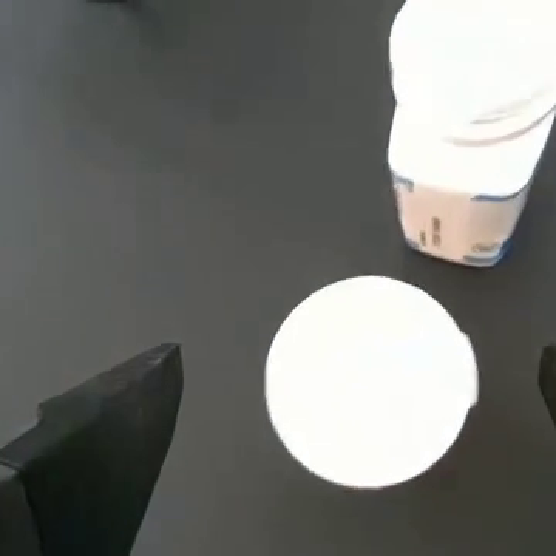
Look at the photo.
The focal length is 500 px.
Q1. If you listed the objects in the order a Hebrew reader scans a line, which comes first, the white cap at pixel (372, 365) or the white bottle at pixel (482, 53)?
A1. The white bottle.

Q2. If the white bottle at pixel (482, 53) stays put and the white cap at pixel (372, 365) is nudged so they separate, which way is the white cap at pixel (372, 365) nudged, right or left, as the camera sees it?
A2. Left.

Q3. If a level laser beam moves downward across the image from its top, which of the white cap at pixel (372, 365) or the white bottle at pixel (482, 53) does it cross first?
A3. The white bottle.

